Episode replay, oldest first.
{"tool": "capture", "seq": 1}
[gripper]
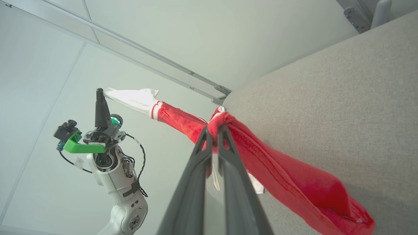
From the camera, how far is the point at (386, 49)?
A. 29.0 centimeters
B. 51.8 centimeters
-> A.
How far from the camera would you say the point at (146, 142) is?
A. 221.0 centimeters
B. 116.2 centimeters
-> B.
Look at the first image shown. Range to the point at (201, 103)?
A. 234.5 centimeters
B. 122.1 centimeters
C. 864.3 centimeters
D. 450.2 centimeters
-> B.
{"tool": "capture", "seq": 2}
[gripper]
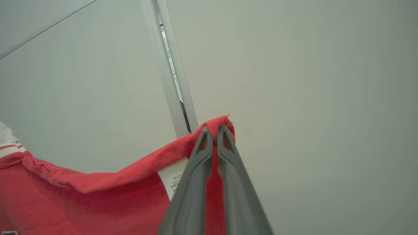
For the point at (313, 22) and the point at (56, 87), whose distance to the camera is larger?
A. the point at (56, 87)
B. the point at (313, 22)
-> A.
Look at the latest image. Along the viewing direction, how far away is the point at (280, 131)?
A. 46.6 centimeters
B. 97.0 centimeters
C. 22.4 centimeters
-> A.
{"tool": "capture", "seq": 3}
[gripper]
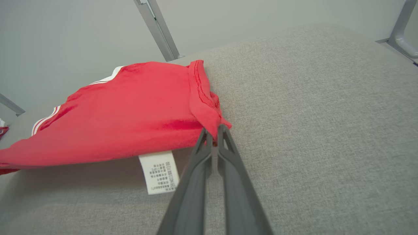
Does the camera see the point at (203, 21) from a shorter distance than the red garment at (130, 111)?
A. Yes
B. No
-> B.
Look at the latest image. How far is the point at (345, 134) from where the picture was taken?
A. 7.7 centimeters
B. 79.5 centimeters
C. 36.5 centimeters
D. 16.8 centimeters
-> D.
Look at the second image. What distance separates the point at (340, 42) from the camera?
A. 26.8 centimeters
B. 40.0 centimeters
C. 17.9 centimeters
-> B.
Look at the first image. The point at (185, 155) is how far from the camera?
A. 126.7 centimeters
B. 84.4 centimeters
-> A.
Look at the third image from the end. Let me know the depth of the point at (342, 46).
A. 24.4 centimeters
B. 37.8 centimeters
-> B.
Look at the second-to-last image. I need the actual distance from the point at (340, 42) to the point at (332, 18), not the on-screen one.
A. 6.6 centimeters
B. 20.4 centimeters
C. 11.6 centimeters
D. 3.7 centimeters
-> A.
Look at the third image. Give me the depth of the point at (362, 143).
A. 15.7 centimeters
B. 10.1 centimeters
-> A.
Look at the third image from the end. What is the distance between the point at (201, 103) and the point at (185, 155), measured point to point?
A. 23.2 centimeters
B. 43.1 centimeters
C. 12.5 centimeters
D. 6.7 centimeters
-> B.
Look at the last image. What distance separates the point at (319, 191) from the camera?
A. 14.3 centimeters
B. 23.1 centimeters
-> A.
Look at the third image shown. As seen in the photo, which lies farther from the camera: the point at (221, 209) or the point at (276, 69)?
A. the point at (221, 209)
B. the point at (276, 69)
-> B.
